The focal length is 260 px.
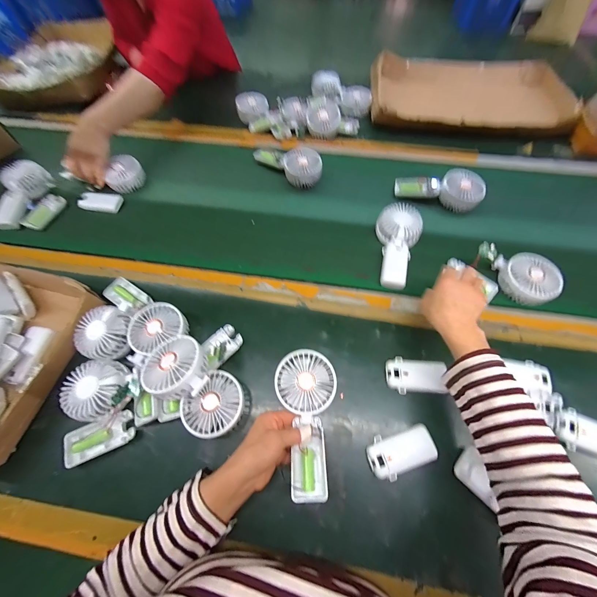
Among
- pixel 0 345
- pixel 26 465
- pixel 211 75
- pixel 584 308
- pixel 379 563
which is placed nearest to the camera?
pixel 379 563

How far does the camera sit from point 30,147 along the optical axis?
30.35 inches

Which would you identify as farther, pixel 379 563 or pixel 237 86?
pixel 237 86

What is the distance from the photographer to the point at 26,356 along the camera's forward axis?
428 mm

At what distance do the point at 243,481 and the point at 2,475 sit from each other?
0.364 meters

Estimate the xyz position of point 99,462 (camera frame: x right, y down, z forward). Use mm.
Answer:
(-286, 236, 377)

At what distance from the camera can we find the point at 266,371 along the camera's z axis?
0.429m

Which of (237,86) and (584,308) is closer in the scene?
(584,308)

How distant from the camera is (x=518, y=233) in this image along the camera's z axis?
1.852ft

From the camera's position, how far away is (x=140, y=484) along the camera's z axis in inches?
14.24

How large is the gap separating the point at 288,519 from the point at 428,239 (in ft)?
1.816

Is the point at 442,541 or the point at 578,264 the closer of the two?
the point at 442,541

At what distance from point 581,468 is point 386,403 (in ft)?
0.919

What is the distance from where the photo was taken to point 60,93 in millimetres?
984

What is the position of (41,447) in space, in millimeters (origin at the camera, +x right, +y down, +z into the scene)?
(-381, 221, 390)

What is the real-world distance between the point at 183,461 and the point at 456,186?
736mm

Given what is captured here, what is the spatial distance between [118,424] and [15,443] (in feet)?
0.508

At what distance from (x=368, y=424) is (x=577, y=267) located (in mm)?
530

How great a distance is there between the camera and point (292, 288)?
1.636ft

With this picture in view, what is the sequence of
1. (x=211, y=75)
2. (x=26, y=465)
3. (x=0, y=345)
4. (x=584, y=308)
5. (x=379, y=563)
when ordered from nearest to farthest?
(x=379, y=563) → (x=26, y=465) → (x=0, y=345) → (x=584, y=308) → (x=211, y=75)

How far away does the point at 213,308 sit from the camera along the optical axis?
1.575 ft

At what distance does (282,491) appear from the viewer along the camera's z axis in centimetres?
35.3

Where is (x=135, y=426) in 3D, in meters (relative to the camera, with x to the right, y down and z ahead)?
(-0.243, 0.191, 0.391)
